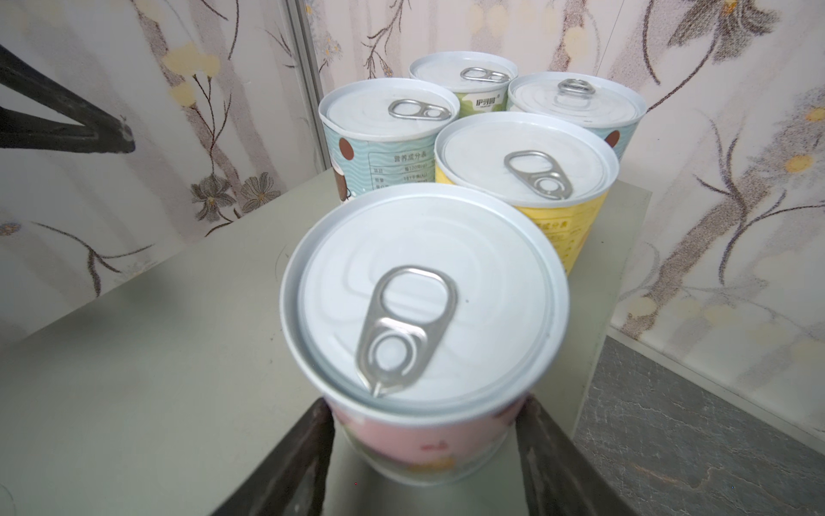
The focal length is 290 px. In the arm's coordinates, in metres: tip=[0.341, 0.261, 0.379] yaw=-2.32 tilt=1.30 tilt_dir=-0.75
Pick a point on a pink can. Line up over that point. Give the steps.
Pink can: pixel (425, 296)
Going straight down, the gripper lands at: (420, 414)
Gap right in the picture ≈ 0.001 m
Gap up in the picture ≈ 0.012 m
Picture right, in the arm's axes = (cos(yaw), sin(yaw)) = (cos(-2.32), sin(-2.32)) = (-0.681, -0.732)
Picture up, in the arm's axes = (-sin(yaw), cos(yaw)) = (0.732, -0.681)
Move = gap right * picture right + gap up * picture up = 0.001 * (-0.681, -0.732) + 0.012 * (0.732, -0.681) = (0.008, -0.009) m
Goal = tip + move = (0.341, 0.261) + (0.008, -0.009) = (0.349, 0.252) m
Distance to move = sqrt(0.008^2 + (-0.009)^2) = 0.012 m
Lined up already (within 0.02 m)? 0.012 < 0.02, so yes
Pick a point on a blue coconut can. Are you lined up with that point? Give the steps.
Blue coconut can: pixel (385, 119)
Going straight down, the gripper lands at: (420, 414)
Gap right in the picture ≈ -0.019 m
Gap up in the picture ≈ 0.119 m
Picture right, in the arm's axes = (cos(yaw), sin(yaw)) = (cos(-2.32), sin(-2.32)) = (-0.681, -0.732)
Picture up, in the arm's axes = (-sin(yaw), cos(yaw)) = (0.732, -0.681)
Move = gap right * picture right + gap up * picture up = -0.019 * (-0.681, -0.732) + 0.119 * (0.732, -0.681) = (0.100, -0.067) m
Goal = tip + move = (0.341, 0.261) + (0.100, -0.067) = (0.441, 0.194) m
Distance to move = sqrt(0.100^2 + (-0.067)^2) = 0.120 m
Lined up (within 0.02 m)? 0.120 >= 0.02, so no
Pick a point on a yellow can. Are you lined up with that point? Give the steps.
Yellow can: pixel (528, 158)
Going straight down, the gripper lands at: (420, 414)
Gap right in the picture ≈ 0.046 m
Gap up in the picture ≈ 0.081 m
Picture right, in the arm's axes = (cos(yaw), sin(yaw)) = (cos(-2.32), sin(-2.32)) = (-0.681, -0.732)
Picture up, in the arm's axes = (-sin(yaw), cos(yaw)) = (0.732, -0.681)
Move = gap right * picture right + gap up * picture up = 0.046 * (-0.681, -0.732) + 0.081 * (0.732, -0.681) = (0.028, -0.089) m
Goal = tip + move = (0.341, 0.261) + (0.028, -0.089) = (0.369, 0.172) m
Distance to move = sqrt(0.028^2 + (-0.089)^2) = 0.093 m
Lined up (within 0.02 m)? 0.093 >= 0.02, so no
